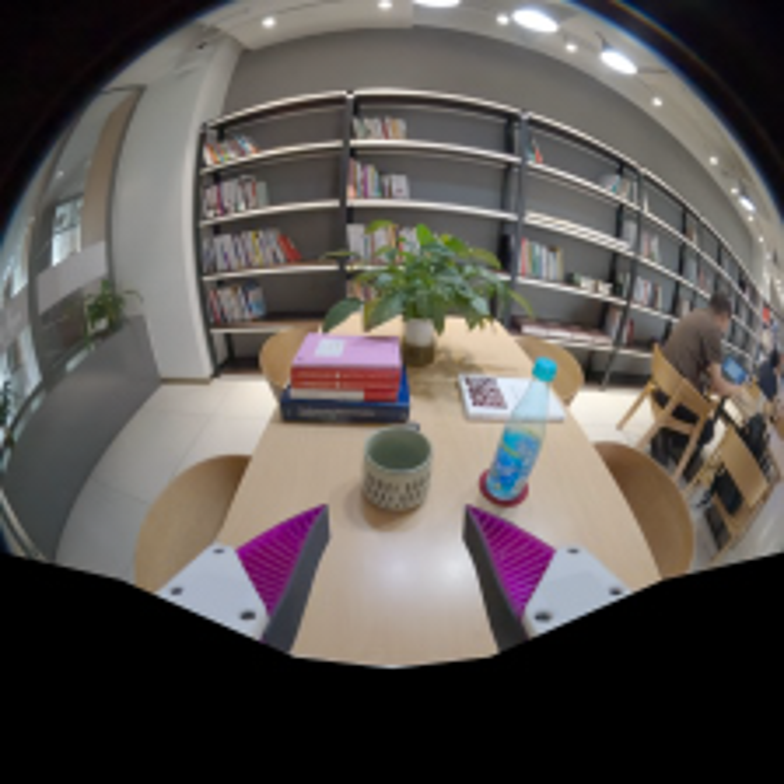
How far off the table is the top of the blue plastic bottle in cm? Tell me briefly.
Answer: Its top is 22.2cm up.
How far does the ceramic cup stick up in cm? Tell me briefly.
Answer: It's 9.1cm tall.
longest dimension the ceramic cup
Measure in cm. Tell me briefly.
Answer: Probably 12.0cm.
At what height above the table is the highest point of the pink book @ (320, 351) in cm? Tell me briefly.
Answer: Its top is 12.1cm up.
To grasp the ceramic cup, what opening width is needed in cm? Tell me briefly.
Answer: Probably around 8.2cm.
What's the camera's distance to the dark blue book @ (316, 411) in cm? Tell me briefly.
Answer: Roughly 58.2cm.
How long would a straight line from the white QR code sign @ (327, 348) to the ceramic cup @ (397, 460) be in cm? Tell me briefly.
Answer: Around 27.7cm.
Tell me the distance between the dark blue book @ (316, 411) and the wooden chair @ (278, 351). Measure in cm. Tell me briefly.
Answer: About 51.7cm.
